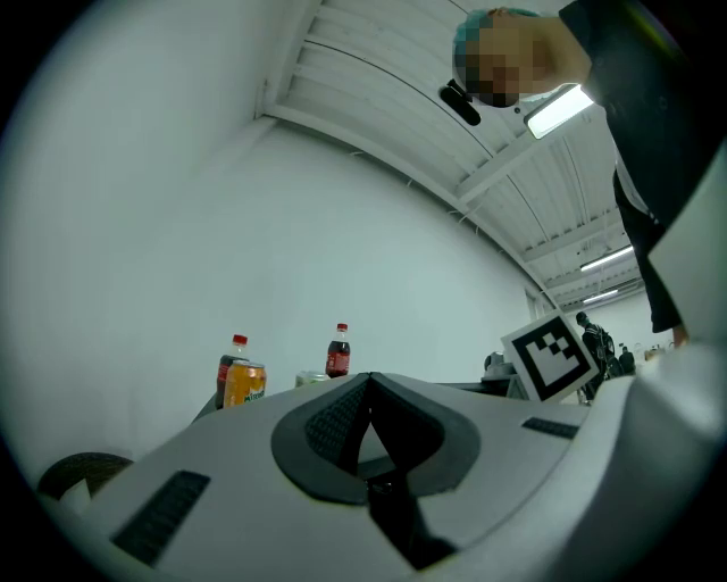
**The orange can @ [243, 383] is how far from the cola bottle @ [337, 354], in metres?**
about 0.247 metres

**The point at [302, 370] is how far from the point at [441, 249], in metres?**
about 1.367 metres

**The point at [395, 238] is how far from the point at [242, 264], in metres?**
about 0.952 metres

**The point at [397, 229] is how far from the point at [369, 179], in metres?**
about 0.504 metres

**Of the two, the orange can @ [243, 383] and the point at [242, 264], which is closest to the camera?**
the orange can @ [243, 383]

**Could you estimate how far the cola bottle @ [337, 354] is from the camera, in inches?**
about 16.8 inches

